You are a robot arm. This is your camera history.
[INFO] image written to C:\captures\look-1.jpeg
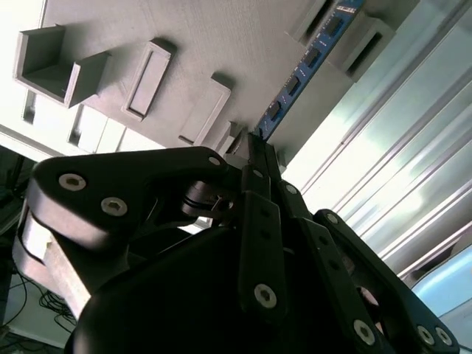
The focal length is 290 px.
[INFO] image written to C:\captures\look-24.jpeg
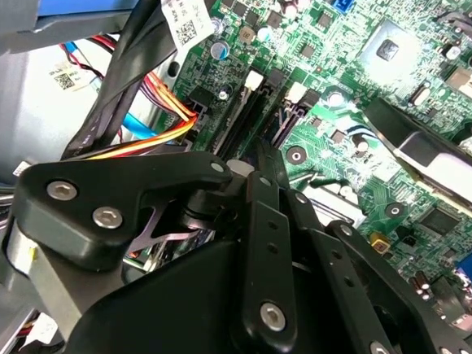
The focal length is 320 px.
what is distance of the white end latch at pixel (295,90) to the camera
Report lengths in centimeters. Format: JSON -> {"estimate_cm": 15.5}
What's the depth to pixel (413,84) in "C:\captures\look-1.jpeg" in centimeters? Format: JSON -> {"estimate_cm": 21.3}
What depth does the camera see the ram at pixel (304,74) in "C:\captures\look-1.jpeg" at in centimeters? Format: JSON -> {"estimate_cm": 15.1}
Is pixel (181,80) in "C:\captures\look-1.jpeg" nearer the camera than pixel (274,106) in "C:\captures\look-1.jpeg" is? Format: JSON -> {"estimate": false}
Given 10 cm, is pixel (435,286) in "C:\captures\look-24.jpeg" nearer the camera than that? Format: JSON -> {"estimate": false}
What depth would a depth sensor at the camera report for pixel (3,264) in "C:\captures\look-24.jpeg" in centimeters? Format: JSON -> {"estimate_cm": 7.9}
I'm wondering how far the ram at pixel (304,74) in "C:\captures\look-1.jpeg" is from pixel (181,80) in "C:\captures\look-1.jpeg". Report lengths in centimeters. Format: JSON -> {"estimate_cm": 9.9}
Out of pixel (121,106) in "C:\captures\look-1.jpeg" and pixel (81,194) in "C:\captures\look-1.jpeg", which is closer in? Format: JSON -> {"estimate": "pixel (81,194) in \"C:\\captures\\look-1.jpeg\""}
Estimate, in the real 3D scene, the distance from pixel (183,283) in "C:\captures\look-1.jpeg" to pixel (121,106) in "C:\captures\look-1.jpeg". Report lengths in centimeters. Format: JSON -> {"estimate_cm": 18.1}
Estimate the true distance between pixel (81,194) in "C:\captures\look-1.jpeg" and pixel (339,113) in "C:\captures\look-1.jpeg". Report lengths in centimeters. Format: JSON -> {"estimate_cm": 20.2}
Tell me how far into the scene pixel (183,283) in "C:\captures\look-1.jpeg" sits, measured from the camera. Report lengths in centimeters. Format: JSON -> {"estimate_cm": 6.6}
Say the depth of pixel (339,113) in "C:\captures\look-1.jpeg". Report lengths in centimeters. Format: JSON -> {"estimate_cm": 22.7}
